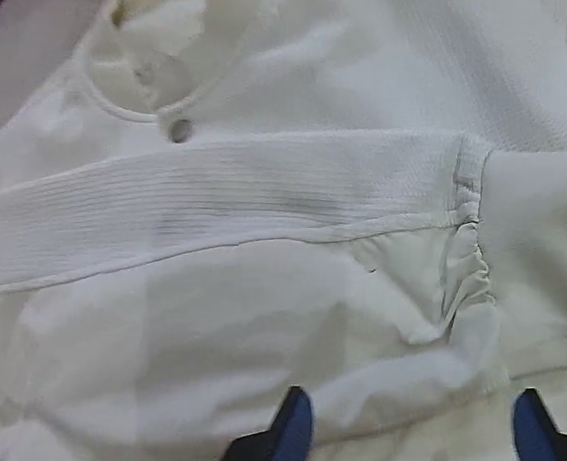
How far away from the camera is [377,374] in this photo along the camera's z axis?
22.5 cm

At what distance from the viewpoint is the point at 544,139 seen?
0.222 meters

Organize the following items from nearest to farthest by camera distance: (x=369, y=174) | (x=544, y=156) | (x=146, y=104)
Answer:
1. (x=544, y=156)
2. (x=369, y=174)
3. (x=146, y=104)

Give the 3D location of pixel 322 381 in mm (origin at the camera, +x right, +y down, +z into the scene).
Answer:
(19, 81, 238)

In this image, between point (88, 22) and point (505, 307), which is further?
point (88, 22)

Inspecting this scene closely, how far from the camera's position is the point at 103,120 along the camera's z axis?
35.0cm

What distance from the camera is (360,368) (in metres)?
0.232

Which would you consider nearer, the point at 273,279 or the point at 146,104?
the point at 273,279

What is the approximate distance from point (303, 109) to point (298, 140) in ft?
0.101

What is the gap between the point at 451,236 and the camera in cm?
23.0

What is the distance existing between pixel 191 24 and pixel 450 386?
0.311 meters

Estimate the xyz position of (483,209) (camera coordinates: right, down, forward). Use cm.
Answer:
(10.1, -1.2, 22.0)

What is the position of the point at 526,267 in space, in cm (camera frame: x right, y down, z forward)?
(11.8, 1.7, 20.3)

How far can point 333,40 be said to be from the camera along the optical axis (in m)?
0.287

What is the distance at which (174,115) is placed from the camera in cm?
32.7

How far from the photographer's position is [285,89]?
29.4cm

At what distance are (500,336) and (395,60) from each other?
178mm

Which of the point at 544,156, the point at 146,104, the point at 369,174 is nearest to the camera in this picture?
the point at 544,156

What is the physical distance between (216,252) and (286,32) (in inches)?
6.11

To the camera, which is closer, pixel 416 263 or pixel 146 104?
pixel 416 263

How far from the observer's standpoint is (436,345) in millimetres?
221

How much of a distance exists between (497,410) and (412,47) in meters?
0.222

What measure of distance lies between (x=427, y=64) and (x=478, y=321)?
15.8 cm
